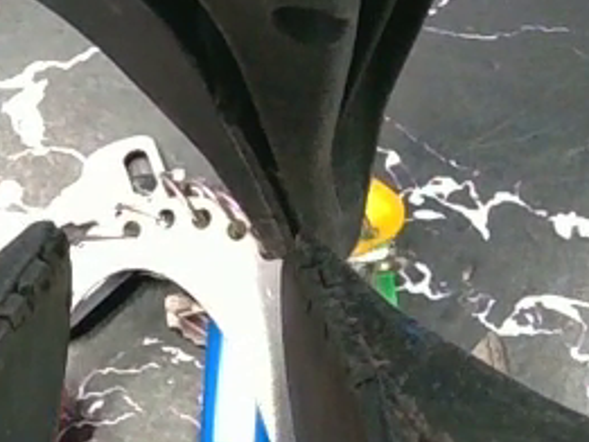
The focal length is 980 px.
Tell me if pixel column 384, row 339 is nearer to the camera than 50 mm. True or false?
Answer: False
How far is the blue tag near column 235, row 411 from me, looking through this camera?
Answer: 197 mm
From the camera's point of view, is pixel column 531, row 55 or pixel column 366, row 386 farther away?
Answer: Pixel column 531, row 55
